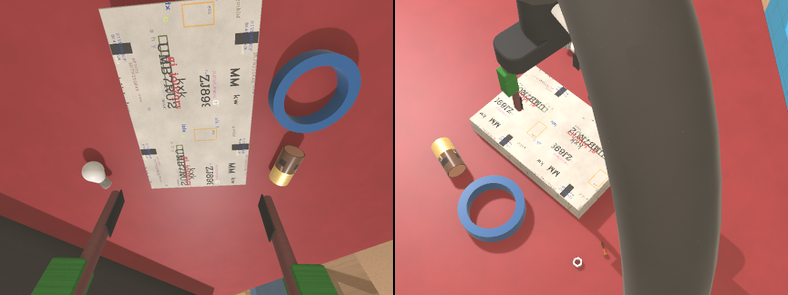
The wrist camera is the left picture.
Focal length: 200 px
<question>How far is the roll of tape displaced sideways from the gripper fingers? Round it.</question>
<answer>right 19 centimeters</answer>
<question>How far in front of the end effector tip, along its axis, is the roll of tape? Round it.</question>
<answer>15 centimeters</answer>
